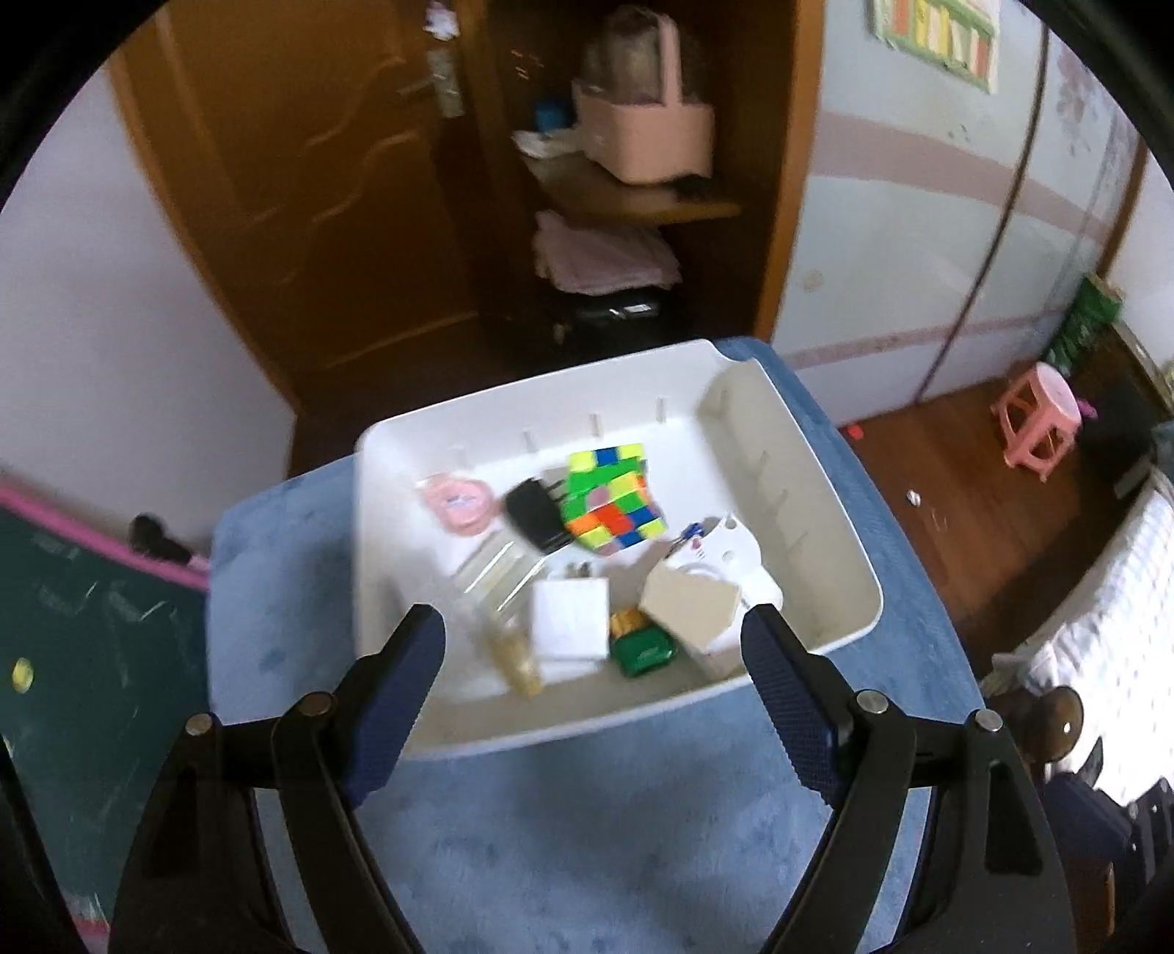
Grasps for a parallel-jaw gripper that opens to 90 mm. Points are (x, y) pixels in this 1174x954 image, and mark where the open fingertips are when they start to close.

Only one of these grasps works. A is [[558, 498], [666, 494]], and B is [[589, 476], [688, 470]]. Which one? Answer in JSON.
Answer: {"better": "A", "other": "finger_hits_object"}

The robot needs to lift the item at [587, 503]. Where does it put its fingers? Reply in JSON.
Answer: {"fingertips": [[553, 500], [668, 492]]}

